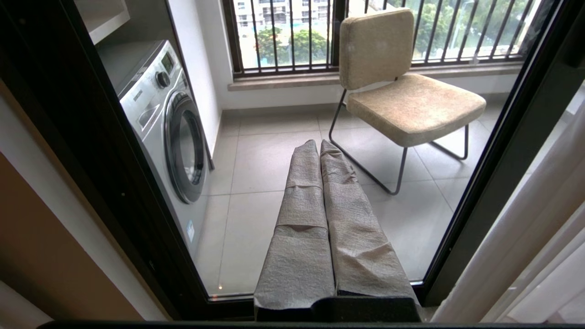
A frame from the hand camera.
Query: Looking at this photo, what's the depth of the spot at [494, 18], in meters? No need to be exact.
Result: 2.2 m.
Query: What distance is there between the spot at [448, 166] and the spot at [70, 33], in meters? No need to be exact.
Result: 1.9 m.
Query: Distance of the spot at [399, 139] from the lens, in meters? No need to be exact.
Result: 1.5 m.
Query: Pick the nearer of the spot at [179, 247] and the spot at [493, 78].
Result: The spot at [179, 247].
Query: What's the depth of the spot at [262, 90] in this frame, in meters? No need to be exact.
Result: 2.3 m.
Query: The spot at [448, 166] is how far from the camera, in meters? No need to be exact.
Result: 1.9 m.
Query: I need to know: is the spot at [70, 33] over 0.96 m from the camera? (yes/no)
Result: No.
